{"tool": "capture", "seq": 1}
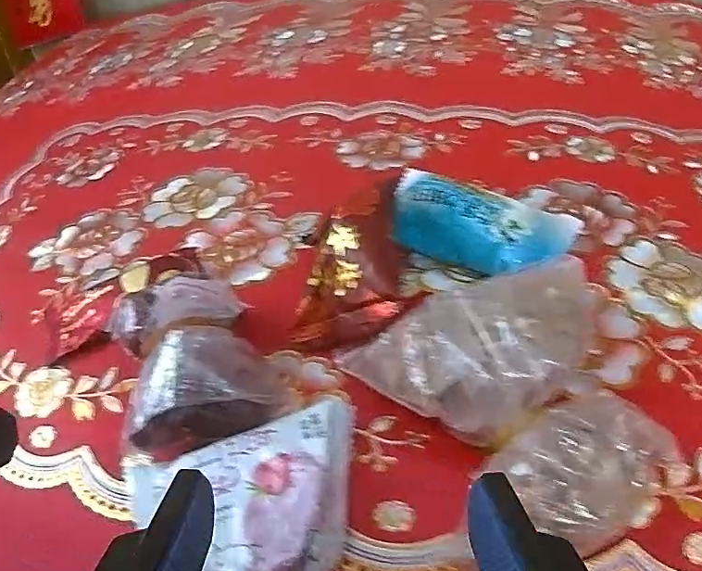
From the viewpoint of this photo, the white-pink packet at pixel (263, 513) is 155 millimeters away.
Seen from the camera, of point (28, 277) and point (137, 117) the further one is point (137, 117).
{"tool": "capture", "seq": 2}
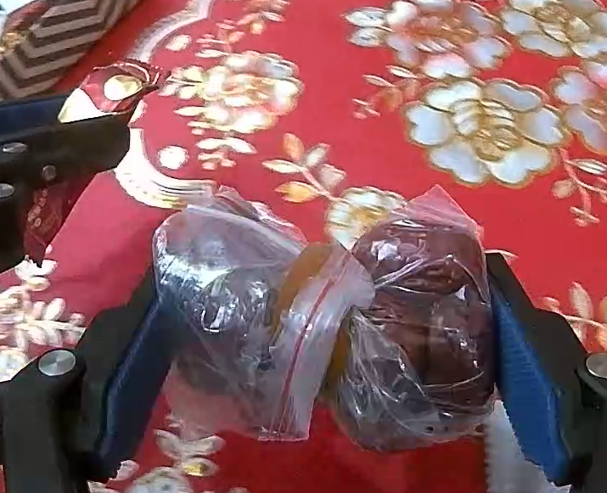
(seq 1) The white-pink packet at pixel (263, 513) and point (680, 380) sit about 156 millimeters from each other.
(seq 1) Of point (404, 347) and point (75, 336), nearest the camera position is point (404, 347).
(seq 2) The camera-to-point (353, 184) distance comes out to 192 millimeters.
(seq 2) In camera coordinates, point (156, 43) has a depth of 256 millimeters.
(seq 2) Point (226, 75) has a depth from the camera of 233 millimeters.
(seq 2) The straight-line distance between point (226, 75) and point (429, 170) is 108 millimeters.
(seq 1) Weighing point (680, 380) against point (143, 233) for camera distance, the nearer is point (680, 380).
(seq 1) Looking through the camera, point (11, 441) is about 149 millimeters away.
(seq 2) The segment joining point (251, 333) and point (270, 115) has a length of 139 millimeters.
